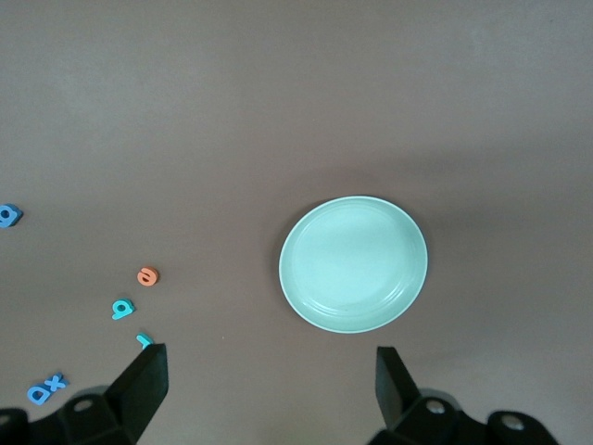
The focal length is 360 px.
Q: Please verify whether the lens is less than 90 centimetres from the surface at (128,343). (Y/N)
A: Y
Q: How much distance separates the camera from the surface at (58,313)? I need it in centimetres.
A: Around 50.7 centimetres.
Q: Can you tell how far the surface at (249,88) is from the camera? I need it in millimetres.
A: 428 millimetres from the camera.
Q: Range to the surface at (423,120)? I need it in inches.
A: 17.6 inches.
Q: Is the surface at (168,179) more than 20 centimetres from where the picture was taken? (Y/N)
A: Y
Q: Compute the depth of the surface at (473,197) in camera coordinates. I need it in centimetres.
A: Maybe 47.8 centimetres.
